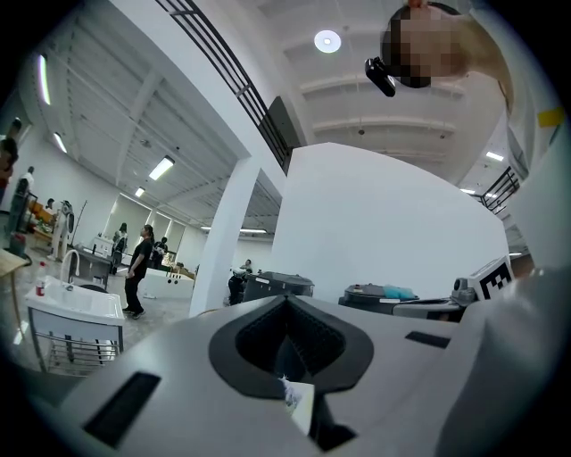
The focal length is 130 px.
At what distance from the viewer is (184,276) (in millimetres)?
3503

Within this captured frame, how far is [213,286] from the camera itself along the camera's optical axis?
1.088 m

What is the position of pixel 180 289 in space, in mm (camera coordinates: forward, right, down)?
(3053, -2953, 1670)

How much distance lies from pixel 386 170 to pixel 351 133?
3684 mm

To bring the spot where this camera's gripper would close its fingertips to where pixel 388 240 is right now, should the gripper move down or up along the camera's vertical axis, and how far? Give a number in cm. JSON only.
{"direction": "down", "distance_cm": 8.0}

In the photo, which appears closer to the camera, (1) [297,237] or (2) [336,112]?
(1) [297,237]

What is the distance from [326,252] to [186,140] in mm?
2681

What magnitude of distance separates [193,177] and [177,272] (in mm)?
3866

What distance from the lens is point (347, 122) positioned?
3.844 m

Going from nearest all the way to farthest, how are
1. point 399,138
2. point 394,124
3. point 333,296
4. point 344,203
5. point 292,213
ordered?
point 333,296
point 344,203
point 292,213
point 394,124
point 399,138

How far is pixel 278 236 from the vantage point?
83.79 inches

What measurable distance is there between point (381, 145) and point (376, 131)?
0.684 metres

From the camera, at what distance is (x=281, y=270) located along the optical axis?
1906 mm

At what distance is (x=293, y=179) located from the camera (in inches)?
96.56

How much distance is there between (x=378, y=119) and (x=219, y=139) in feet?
17.181

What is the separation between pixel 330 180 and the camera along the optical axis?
2.150 meters

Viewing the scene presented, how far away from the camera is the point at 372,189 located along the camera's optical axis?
182.7cm

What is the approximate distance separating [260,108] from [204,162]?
1.393 metres

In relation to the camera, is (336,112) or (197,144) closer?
(197,144)

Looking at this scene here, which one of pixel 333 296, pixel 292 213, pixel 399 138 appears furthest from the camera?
pixel 399 138

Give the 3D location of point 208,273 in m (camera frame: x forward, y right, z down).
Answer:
(1.109, -0.709, 0.397)

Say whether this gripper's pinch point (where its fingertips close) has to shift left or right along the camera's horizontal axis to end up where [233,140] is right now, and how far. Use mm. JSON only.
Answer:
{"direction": "left", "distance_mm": 608}

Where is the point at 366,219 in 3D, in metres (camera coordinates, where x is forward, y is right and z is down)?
(1.725, 1.127, -0.158)

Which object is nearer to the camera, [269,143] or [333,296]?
[333,296]

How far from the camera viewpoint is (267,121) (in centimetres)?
212.1

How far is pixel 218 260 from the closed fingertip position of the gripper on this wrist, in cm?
123.9

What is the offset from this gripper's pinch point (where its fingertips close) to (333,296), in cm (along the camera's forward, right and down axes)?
(143.3, 58.7, 78.1)
